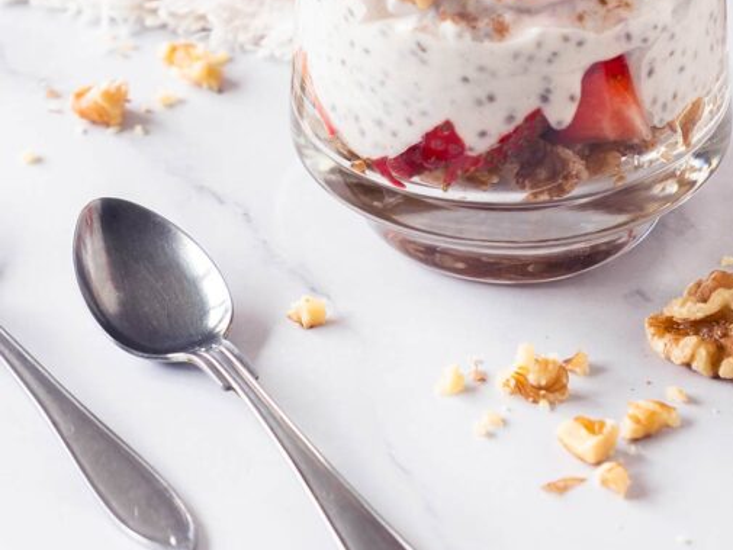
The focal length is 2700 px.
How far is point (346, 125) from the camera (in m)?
0.493
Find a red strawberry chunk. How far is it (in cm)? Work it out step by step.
Location: (607, 108)
Endpoints: (592, 140), (626, 61)
Span in pixels = sqrt((626 - 592)^2 + (140 - 61)^2) = 86 px
Actual span ≈ 1.5 cm
Depth = focal length * actual span / span in pixels = 2700 * 1.5 / 86 = 47.1 cm
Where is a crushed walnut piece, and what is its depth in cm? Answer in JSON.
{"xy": [722, 325], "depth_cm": 49.5}
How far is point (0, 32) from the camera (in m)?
0.598
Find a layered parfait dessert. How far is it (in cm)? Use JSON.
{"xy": [514, 0], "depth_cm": 47.0}
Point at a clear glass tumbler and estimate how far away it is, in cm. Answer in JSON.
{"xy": [507, 32], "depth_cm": 47.0}
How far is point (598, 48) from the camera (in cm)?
47.2
